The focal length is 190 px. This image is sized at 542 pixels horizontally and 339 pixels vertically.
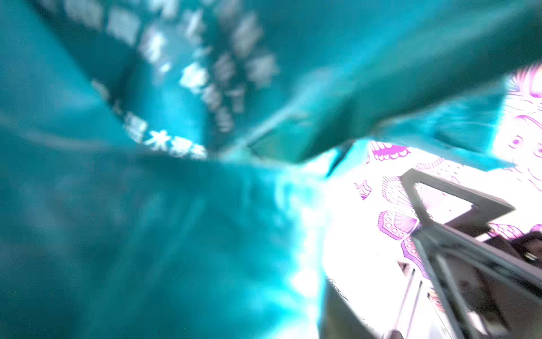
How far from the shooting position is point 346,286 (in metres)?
0.35

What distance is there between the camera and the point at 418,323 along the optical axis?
0.39m

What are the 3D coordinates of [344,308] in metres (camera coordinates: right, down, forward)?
(0.031, 0.051, 0.072)

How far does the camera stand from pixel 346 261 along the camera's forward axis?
381mm

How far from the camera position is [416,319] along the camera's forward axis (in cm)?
39.2

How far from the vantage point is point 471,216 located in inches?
6.18

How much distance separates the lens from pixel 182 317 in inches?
2.20

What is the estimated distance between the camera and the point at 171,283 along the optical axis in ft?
0.19

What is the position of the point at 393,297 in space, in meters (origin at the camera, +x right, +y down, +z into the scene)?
(0.290, 0.271, 0.417)

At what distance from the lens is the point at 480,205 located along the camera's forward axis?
15.8 cm

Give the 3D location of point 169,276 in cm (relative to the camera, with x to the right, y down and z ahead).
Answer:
(-2.9, 3.3, 6.0)

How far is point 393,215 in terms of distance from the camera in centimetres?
51.9
